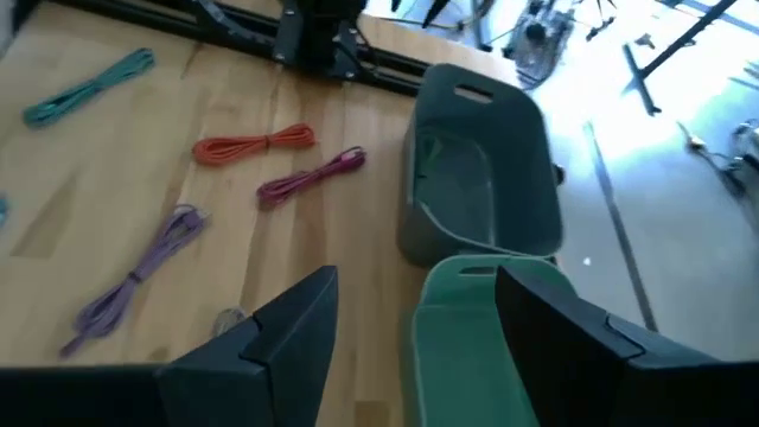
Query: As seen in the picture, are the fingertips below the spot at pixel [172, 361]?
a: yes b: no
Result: b
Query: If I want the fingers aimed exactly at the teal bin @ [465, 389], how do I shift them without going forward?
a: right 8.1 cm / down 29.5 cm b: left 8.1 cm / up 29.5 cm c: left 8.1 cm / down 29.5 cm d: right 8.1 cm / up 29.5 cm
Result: a
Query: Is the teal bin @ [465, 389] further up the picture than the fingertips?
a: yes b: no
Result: b
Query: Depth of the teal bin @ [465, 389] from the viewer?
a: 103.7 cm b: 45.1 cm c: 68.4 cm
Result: b
